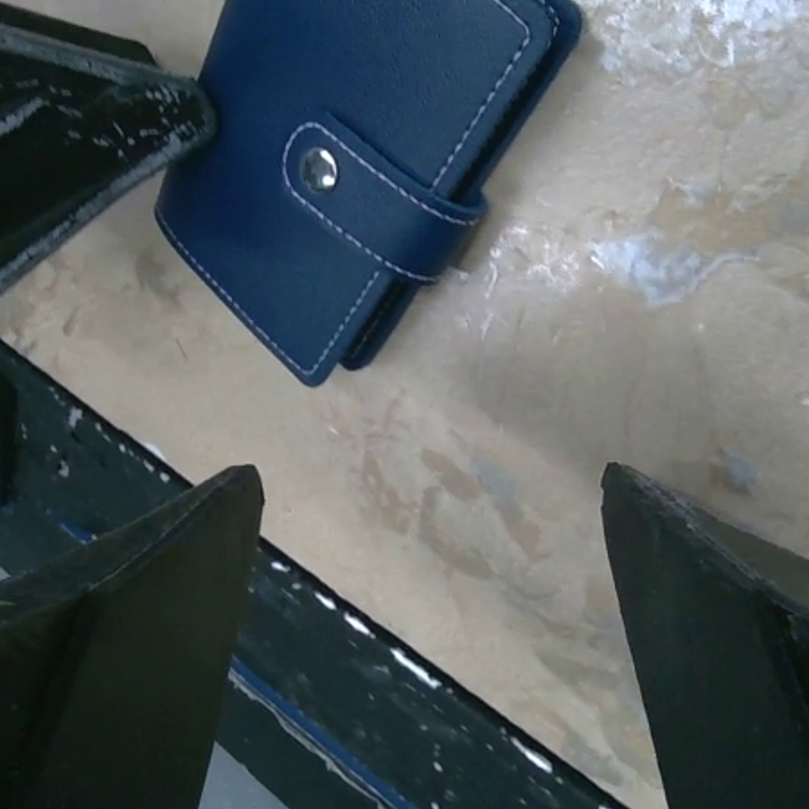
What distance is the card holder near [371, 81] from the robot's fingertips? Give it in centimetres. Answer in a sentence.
It measures 8 cm.

